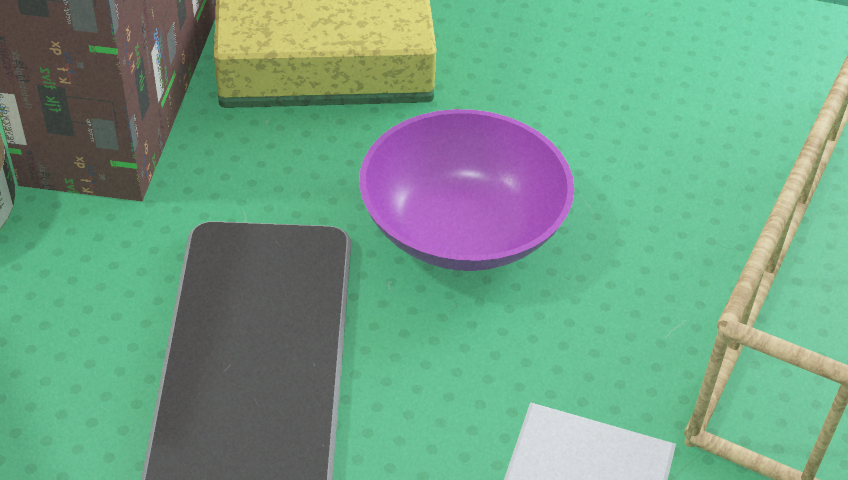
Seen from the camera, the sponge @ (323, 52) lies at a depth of 26.1 inches.
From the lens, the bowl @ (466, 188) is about 25.4 inches away.
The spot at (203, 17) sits 27.8 inches from the camera.
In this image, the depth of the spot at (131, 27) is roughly 23.0 inches.
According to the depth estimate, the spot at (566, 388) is 22.5 inches from the camera.
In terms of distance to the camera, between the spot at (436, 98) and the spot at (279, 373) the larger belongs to the spot at (436, 98).
